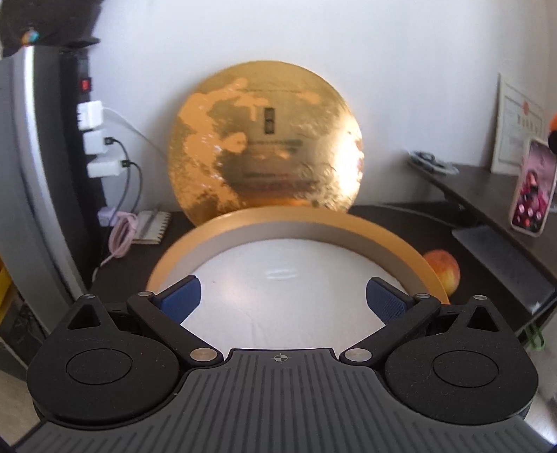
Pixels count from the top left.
Estimate how far from the lens the box at (390, 237) is. Measure in millimetres.

372 mm

Relative to the camera, is point (343, 232) farther off than point (313, 298)? Write 1 for yes and 0 for no.

1

Camera distance of point (335, 63) in millimetres?

443 mm

Compute the depth of point (141, 99) in camera coordinates. Measure in millimetres.

415 mm

